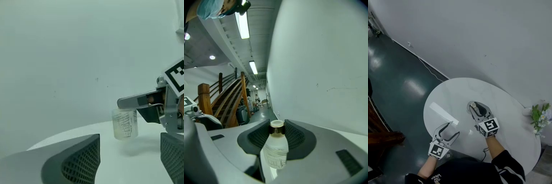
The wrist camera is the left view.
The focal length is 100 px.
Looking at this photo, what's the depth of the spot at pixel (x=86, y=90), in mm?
551 millimetres

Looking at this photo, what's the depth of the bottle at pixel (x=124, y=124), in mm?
218 millimetres

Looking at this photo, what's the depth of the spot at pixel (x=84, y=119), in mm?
565 millimetres

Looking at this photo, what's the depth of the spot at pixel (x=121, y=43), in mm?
492 millimetres

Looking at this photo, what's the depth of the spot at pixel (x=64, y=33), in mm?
559 millimetres

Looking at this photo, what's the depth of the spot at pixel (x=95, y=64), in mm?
532 millimetres

